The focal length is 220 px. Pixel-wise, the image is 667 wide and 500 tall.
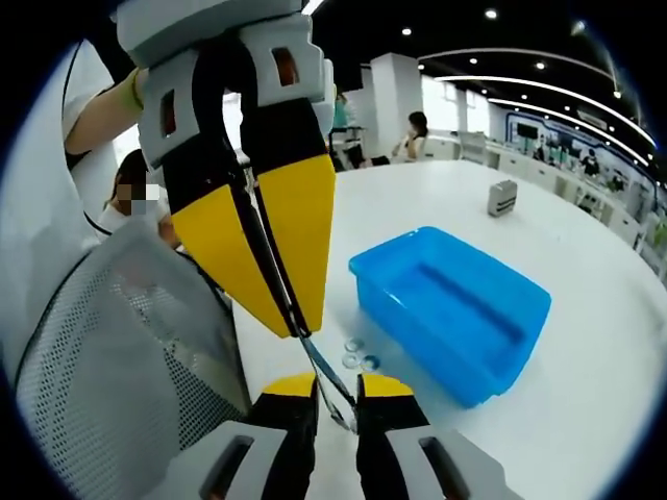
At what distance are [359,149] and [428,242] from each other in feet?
7.981

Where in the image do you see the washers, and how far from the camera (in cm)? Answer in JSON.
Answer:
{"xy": [355, 357], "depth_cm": 17.5}

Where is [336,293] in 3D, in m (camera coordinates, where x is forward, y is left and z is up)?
(0.243, 0.000, -0.030)

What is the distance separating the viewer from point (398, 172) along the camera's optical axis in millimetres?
681

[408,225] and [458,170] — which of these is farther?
[458,170]

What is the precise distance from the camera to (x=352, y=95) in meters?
3.486

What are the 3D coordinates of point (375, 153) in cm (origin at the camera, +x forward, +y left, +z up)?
(423.3, -84.8, 242.7)

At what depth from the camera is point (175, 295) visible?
0.588 ft

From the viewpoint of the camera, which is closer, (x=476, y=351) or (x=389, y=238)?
(x=476, y=351)

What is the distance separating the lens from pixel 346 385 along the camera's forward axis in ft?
0.506

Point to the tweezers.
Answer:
(325, 373)

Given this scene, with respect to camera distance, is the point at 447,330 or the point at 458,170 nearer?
the point at 447,330

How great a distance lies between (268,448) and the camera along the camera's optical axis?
4.2cm

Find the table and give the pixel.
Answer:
(598,401)

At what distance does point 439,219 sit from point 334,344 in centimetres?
30.6

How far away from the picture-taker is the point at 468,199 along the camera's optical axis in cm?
44.9

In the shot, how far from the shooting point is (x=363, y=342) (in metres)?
0.187

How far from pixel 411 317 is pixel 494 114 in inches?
270.96

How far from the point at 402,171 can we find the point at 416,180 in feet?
0.443

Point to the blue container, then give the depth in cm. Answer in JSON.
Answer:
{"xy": [417, 339], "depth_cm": 14.9}

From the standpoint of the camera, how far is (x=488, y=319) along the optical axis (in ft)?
0.584
